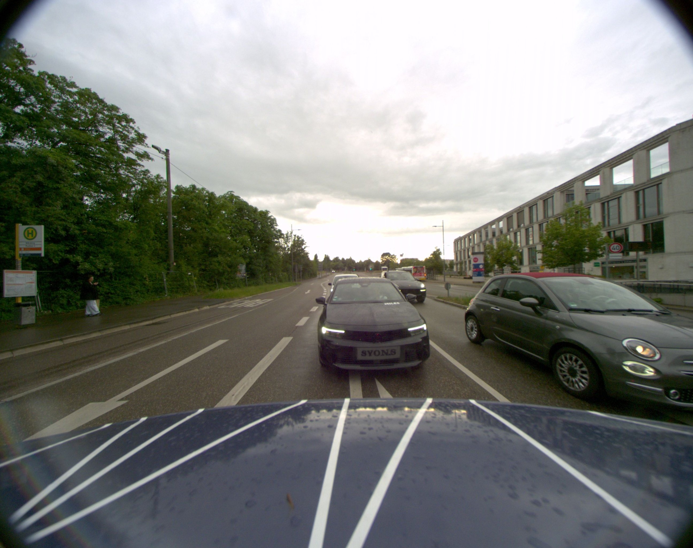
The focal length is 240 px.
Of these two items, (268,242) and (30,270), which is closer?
(30,270)

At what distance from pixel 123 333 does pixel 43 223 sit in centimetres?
569

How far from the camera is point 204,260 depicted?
984 inches

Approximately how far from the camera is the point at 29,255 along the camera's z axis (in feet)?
25.6

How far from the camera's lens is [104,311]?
12.6 meters

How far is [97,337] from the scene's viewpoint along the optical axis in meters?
7.52

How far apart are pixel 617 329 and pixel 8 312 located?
695 inches

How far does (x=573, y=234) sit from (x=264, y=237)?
1377 inches

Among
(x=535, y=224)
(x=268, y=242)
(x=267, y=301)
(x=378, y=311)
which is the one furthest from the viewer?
(x=535, y=224)

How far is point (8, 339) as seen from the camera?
6.97 m

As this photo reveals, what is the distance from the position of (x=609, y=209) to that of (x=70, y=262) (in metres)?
51.1

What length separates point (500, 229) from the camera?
59.8 m

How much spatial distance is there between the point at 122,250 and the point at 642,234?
47.1 m

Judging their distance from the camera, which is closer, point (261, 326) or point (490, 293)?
point (490, 293)

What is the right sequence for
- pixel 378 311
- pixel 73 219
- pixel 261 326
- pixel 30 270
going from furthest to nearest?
pixel 73 219 → pixel 30 270 → pixel 261 326 → pixel 378 311

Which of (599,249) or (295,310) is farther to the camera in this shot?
(599,249)

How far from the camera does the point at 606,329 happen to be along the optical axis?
2975 mm

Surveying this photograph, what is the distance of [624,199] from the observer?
28.8 meters

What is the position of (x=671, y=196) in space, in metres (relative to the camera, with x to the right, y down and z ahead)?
(31.97, -7.89, 24.06)

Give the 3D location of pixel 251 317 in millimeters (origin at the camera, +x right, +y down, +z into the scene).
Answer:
(-4189, 1760, 10576)

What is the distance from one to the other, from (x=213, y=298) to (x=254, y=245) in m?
18.8

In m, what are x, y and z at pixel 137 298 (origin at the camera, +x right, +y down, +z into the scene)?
(-12.79, 1.32, 14.77)

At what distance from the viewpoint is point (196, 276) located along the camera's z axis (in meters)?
21.4
